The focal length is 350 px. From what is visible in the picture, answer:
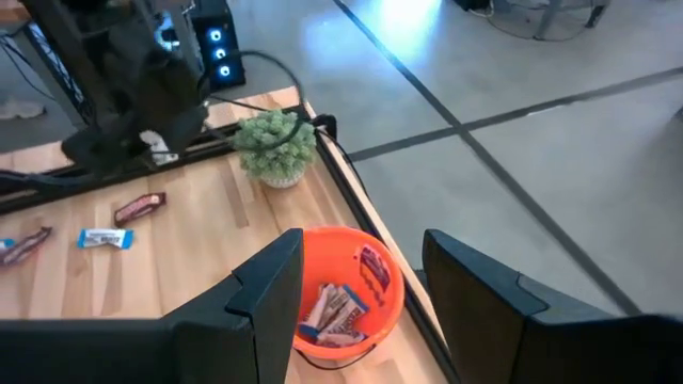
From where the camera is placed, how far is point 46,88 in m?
1.581

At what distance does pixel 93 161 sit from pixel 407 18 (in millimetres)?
3223

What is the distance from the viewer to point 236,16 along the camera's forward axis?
3.117 m

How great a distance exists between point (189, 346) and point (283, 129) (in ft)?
1.925

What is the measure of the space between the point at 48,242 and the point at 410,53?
2.601 metres

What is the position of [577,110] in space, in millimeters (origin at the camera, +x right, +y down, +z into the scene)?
(1548, -509, 2234)

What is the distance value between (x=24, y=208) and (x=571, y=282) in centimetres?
180.7

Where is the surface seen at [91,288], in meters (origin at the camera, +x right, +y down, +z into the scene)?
(-0.400, 0.161, 0.555)

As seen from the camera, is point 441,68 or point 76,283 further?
point 441,68

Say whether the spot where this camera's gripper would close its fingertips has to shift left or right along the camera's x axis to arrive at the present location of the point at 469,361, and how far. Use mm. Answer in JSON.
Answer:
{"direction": "right", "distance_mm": 19}

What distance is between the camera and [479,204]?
1.726 m

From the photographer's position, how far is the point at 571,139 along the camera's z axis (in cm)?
205.0

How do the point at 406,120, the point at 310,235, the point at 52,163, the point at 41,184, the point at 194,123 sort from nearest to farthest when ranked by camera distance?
the point at 194,123 → the point at 310,235 → the point at 41,184 → the point at 52,163 → the point at 406,120

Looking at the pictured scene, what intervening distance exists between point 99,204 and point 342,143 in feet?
4.787

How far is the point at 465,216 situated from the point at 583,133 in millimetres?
1055

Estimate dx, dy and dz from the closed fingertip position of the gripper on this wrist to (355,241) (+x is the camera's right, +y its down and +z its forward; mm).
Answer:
(12, 54, 370)

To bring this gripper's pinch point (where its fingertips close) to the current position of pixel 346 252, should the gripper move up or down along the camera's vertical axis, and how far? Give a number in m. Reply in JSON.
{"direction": "down", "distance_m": 0.072}

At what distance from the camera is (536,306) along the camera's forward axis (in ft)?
0.199

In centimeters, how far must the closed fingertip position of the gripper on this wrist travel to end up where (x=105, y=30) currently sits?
33.5

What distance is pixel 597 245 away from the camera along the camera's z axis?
5.156 ft

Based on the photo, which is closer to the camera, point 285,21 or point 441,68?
point 441,68

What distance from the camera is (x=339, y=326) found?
1.644ft

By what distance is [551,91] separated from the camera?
2.370 meters

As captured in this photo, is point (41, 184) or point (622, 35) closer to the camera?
point (41, 184)

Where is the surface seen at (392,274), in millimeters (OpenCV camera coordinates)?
(67, 109, 444)

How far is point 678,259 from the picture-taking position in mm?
1524

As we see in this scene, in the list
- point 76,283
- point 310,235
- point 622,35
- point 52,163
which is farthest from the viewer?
point 622,35
